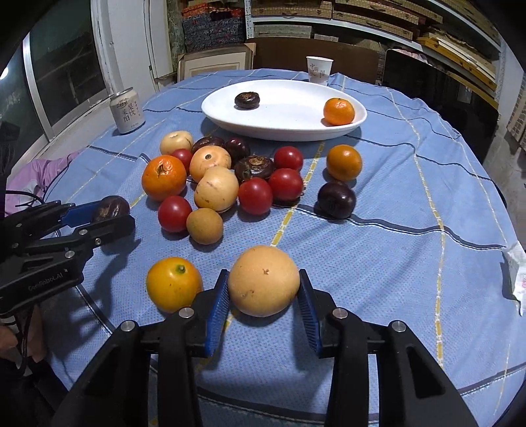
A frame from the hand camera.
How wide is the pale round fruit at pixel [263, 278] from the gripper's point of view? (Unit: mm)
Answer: 36 millimetres
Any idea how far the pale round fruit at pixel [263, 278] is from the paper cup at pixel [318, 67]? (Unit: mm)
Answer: 547 millimetres
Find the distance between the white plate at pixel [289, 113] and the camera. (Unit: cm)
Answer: 28.9 centimetres
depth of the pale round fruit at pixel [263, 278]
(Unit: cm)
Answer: 9.4 centimetres
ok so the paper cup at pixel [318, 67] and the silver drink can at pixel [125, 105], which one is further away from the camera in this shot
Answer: the paper cup
